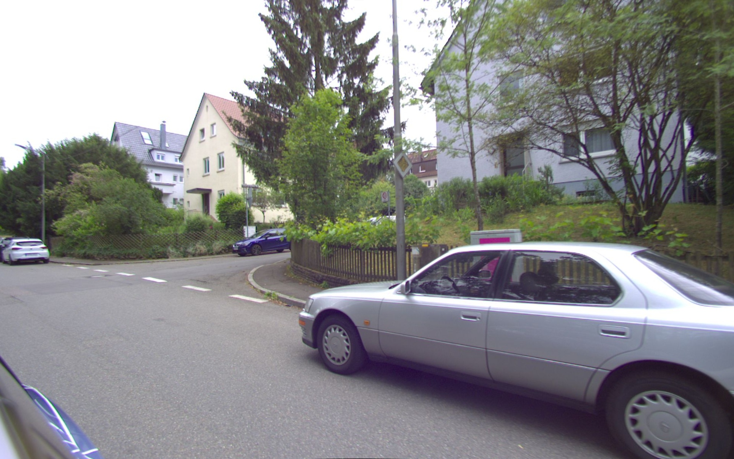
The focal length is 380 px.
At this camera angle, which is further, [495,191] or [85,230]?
[85,230]

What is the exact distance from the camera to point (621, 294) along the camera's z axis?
3.79m

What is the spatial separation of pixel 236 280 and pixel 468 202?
27.9ft

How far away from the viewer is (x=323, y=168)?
38.4 feet

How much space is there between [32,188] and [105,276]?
23.7 meters

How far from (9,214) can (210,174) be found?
17.1 m

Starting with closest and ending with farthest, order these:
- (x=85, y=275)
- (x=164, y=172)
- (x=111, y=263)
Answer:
(x=85, y=275), (x=111, y=263), (x=164, y=172)

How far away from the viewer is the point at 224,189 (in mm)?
30040

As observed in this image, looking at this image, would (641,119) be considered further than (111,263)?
No

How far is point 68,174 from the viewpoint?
97.9ft

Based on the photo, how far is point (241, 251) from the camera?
68.4 ft

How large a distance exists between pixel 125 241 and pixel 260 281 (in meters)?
15.2

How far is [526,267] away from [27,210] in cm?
3727

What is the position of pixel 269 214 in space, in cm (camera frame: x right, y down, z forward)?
(-741, -112, 3074)

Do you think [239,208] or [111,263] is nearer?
[111,263]

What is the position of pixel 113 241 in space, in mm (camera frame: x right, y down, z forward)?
(-14404, 724, 22154)

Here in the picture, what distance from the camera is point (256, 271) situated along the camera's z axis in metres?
13.7

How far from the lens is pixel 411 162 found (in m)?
7.70

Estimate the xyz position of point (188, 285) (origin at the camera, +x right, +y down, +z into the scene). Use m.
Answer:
(-5.13, 1.65, 11.33)

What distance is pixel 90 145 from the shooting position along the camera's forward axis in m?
30.7

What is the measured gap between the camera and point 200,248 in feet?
73.7

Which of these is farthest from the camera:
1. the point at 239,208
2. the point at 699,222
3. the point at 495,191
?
the point at 239,208

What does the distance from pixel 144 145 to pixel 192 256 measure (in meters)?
32.4
